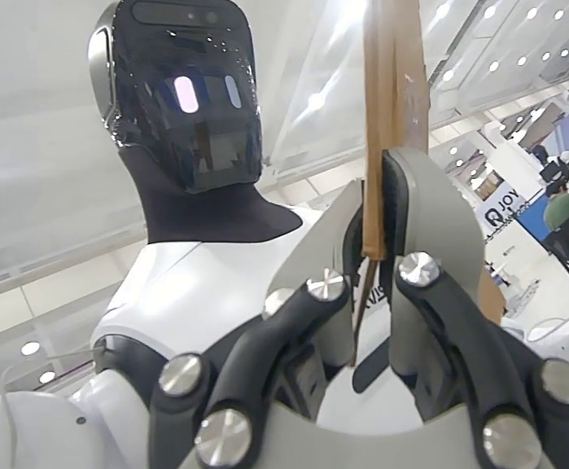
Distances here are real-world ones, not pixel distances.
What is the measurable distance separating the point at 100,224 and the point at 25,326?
167.6cm

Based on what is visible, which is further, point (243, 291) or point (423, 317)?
point (243, 291)

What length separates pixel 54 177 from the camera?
554.7 cm

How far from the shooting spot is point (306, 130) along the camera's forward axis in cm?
676.0

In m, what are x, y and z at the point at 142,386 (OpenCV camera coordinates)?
(-0.107, 0.116, 0.340)

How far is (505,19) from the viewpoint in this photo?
6290 millimetres

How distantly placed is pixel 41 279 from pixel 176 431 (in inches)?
287.16

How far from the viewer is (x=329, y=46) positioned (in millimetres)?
5348

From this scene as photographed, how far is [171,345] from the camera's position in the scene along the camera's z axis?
33.6 centimetres

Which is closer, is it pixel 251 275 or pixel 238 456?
pixel 238 456

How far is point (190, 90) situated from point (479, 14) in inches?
310.56

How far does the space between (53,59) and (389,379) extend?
5100 millimetres

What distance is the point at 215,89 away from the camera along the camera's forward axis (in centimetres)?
41.0

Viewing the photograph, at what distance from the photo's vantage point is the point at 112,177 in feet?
19.603

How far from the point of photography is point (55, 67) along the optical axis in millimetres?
4404

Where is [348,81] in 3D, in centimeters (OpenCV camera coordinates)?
(108.2, -251.8, 613.9)

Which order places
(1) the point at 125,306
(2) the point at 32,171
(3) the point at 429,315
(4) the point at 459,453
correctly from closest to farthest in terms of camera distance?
(4) the point at 459,453 < (3) the point at 429,315 < (1) the point at 125,306 < (2) the point at 32,171

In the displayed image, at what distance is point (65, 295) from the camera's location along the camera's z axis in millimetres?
6350

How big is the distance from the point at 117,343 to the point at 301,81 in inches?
233.77

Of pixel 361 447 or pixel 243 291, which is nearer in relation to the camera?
pixel 361 447

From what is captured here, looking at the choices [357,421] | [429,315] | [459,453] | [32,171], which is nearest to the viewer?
[459,453]

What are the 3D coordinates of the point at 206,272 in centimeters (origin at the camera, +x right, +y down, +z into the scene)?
(-6.5, 3.2, 37.0)
